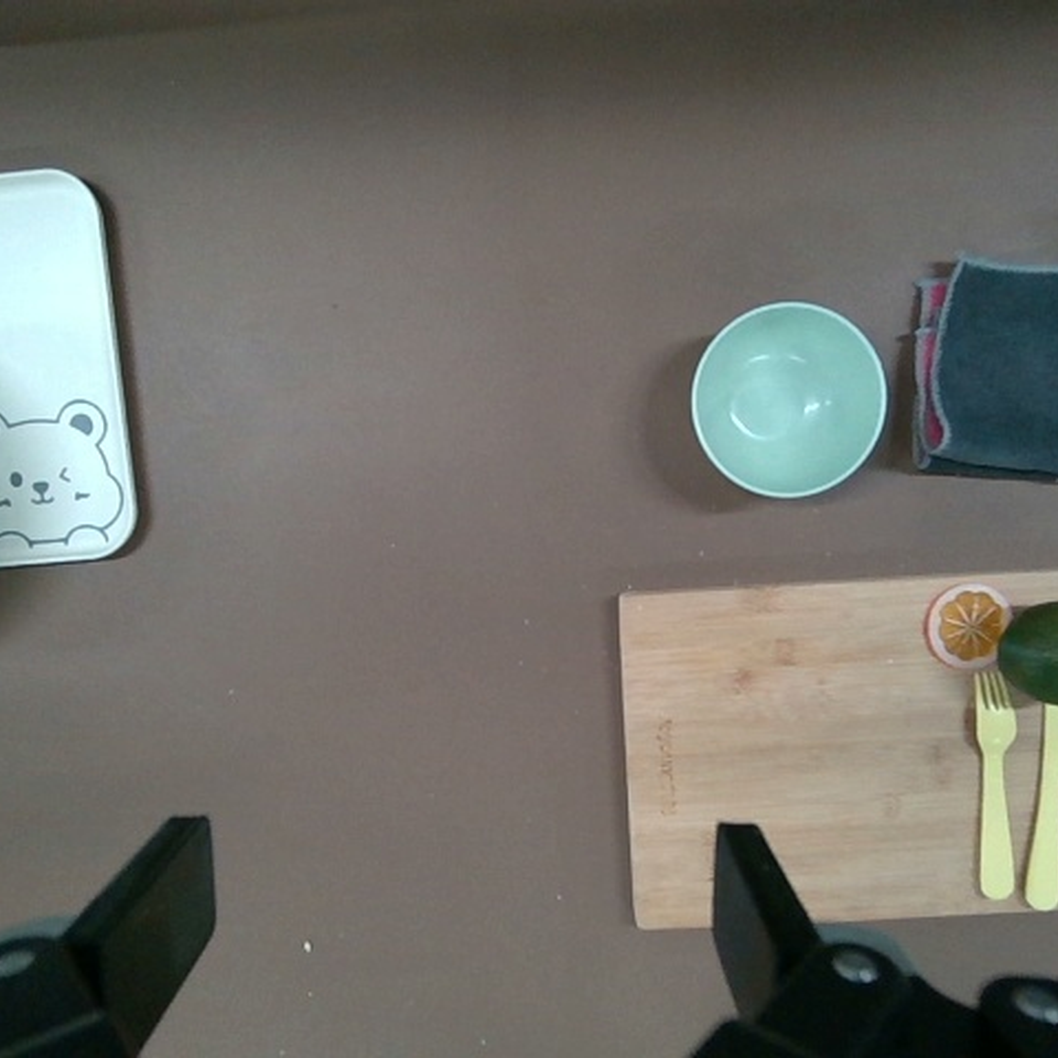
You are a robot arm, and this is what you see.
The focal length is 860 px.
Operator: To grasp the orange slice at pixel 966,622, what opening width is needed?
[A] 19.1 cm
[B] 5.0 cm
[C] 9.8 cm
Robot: [B] 5.0 cm
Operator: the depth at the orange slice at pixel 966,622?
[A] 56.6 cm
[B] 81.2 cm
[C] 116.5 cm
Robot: [A] 56.6 cm
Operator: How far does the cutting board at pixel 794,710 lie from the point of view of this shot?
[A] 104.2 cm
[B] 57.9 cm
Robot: [B] 57.9 cm
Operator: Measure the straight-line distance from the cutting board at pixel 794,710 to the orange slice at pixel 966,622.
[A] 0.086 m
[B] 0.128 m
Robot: [B] 0.128 m
